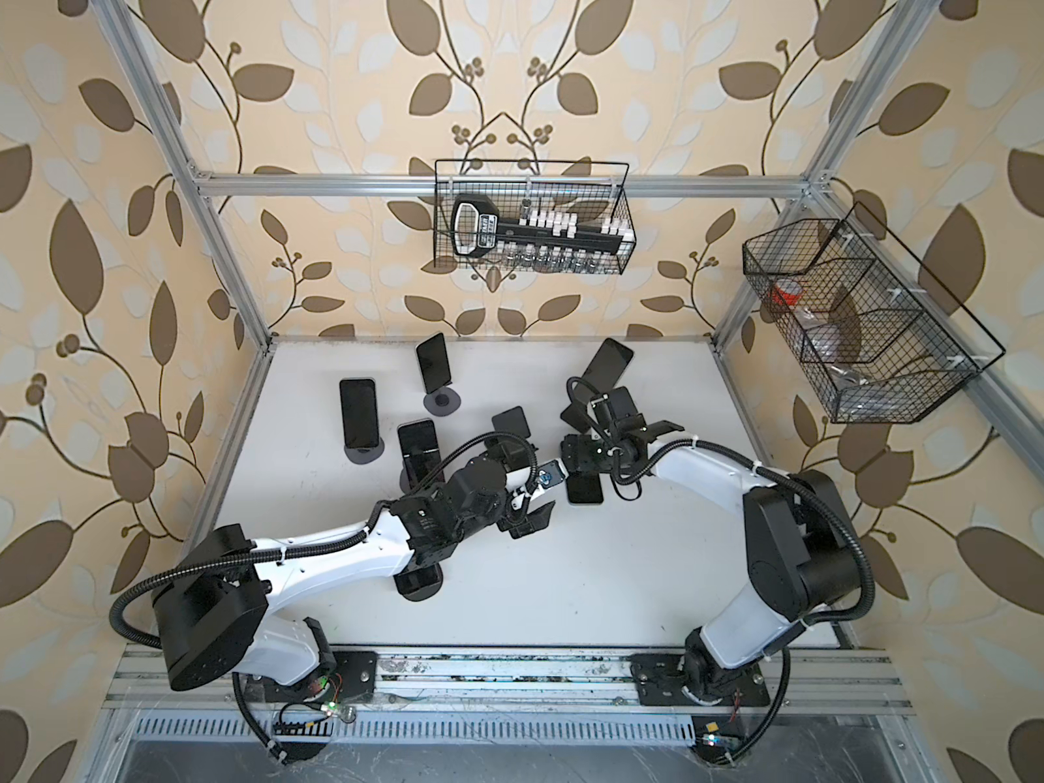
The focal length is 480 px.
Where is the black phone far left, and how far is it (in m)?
(359, 406), 0.953 m
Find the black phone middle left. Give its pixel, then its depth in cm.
(419, 445), 88.9 cm
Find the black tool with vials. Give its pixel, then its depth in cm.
(477, 226), 85.7 cm
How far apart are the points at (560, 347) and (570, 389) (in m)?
0.463
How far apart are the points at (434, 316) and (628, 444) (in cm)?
66.5
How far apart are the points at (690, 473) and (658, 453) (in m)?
0.044
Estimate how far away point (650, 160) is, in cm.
91.3
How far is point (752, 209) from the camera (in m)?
0.995
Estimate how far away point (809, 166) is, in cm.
91.3
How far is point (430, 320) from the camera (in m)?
1.236
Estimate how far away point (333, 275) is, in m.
1.123
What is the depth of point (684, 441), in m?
0.640
